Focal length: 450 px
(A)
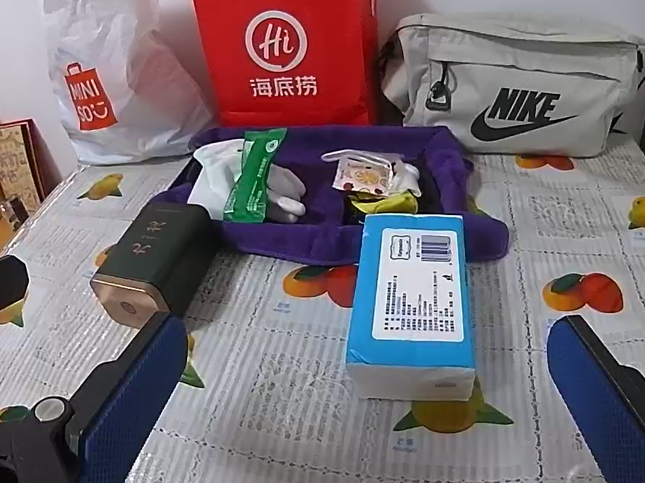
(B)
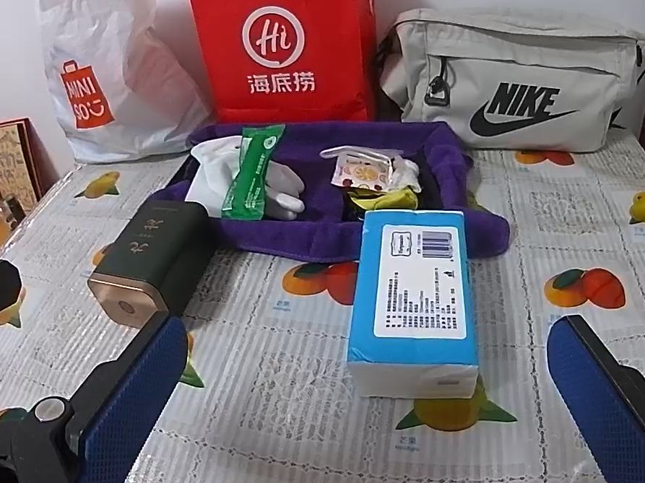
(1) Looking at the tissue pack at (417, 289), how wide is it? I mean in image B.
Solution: 88mm.
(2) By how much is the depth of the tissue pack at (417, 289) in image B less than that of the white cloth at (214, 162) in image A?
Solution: 158mm.
